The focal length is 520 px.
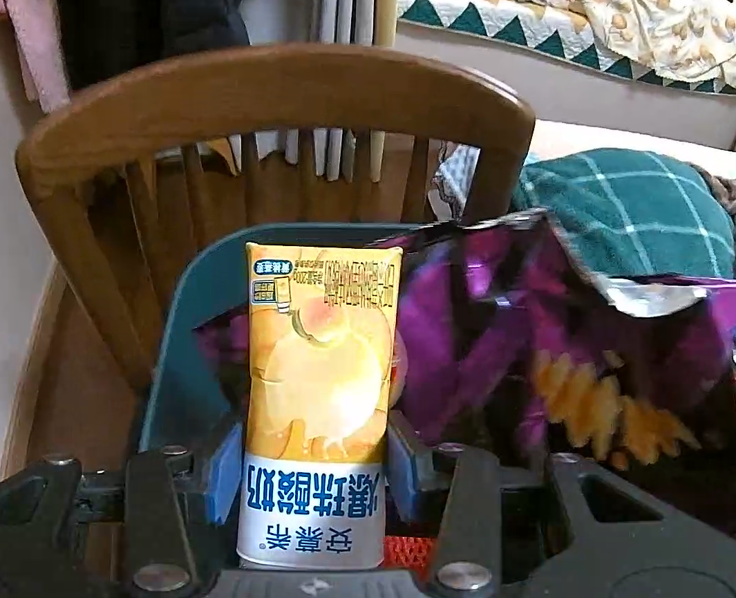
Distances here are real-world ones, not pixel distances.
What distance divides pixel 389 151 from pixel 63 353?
43.71 inches

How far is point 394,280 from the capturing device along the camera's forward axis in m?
0.13

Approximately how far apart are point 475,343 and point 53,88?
96.3cm

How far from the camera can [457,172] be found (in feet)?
2.73

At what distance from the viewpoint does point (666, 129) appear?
62.73 inches

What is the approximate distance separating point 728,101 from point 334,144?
5.008 ft

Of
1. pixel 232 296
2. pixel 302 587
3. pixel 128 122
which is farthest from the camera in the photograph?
pixel 128 122

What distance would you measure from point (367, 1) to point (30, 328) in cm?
106.7

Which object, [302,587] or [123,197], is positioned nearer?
[302,587]

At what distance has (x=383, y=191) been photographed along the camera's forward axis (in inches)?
57.74

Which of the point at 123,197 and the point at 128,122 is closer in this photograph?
the point at 128,122

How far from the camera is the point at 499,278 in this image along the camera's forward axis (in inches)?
7.24

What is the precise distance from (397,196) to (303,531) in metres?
1.38

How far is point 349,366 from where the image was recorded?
12.5cm

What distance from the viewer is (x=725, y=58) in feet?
4.43

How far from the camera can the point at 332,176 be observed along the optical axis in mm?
1486

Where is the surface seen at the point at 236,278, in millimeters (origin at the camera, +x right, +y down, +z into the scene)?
(-76, -12, 295)

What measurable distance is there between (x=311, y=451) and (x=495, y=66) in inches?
58.86

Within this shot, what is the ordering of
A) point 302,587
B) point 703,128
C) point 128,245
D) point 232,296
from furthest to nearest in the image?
point 703,128, point 128,245, point 232,296, point 302,587

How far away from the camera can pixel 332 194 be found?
4.725 ft

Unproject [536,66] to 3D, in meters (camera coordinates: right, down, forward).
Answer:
(0.520, -0.690, 1.384)

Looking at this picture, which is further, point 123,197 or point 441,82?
point 123,197

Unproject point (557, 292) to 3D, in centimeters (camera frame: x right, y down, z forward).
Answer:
(6.6, -0.2, 17.1)
